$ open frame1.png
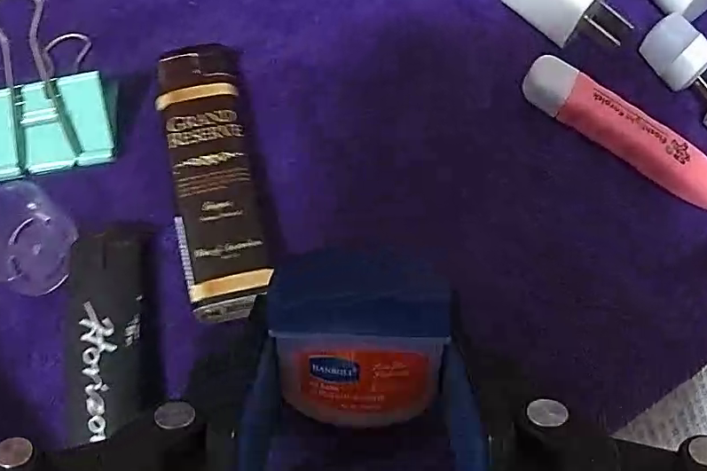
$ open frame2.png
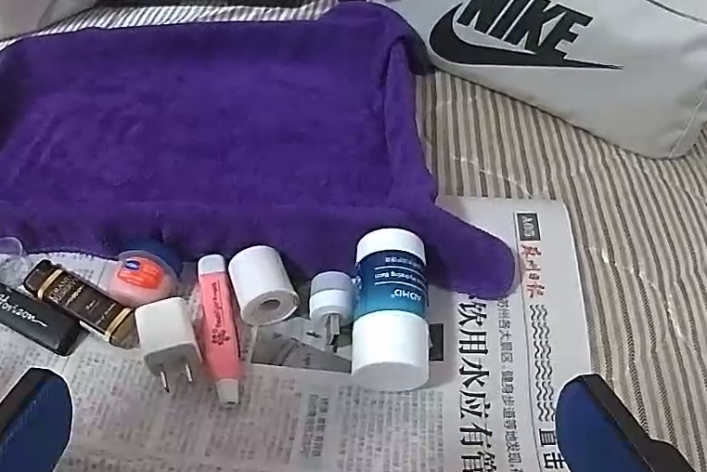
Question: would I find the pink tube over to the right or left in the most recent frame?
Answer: left

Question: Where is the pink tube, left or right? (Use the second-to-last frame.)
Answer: right

